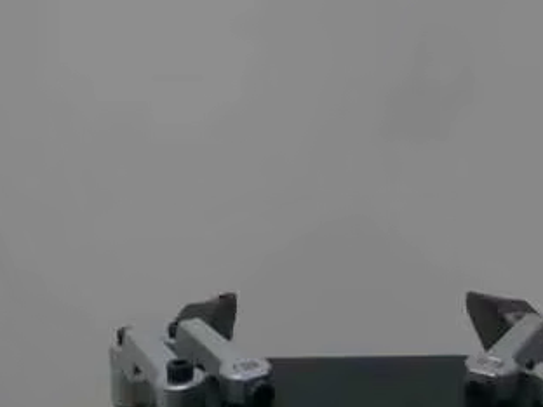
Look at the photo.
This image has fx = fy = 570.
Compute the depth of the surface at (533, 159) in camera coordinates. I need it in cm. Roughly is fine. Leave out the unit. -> 54
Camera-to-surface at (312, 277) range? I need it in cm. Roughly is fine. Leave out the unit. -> 56
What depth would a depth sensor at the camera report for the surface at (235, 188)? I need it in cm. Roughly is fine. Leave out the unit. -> 56
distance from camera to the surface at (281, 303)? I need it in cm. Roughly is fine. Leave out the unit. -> 56
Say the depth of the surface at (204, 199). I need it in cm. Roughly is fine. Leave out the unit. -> 56
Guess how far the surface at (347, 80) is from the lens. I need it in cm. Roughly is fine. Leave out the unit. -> 55
